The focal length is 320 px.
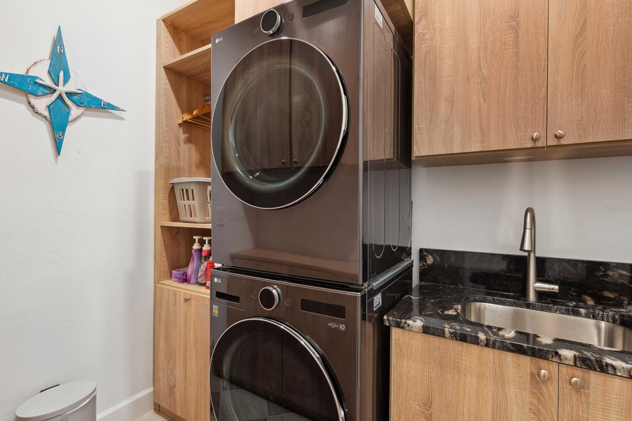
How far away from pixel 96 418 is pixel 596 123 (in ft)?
8.38

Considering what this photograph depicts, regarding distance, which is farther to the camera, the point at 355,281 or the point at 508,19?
the point at 508,19

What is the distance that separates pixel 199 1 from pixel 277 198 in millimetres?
1430

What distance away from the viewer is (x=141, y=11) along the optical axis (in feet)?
6.36

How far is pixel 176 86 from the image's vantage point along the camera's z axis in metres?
2.09

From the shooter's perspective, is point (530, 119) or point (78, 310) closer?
point (530, 119)

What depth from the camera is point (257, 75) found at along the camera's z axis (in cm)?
113

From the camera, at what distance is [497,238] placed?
4.92 ft

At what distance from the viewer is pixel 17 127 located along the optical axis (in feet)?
4.75

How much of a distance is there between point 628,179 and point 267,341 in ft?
5.00

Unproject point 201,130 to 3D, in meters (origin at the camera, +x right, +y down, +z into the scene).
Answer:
(-0.81, -0.57, 2.26)

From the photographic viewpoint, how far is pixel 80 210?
5.51 feet

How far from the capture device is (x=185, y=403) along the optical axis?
1.76 meters

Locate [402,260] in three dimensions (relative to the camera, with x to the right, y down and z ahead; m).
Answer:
(0.40, 0.23, 1.51)

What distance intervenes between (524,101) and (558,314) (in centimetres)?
81

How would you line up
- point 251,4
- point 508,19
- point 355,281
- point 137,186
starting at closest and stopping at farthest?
1. point 355,281
2. point 508,19
3. point 251,4
4. point 137,186

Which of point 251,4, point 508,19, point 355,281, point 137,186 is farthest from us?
point 137,186

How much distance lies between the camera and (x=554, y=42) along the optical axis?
108 centimetres

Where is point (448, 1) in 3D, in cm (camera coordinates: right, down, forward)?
(51, -80, 123)

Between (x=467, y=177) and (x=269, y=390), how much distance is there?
128 cm

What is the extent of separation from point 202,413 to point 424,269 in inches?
54.7

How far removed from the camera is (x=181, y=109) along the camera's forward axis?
2119mm

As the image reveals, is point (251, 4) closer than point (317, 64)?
No
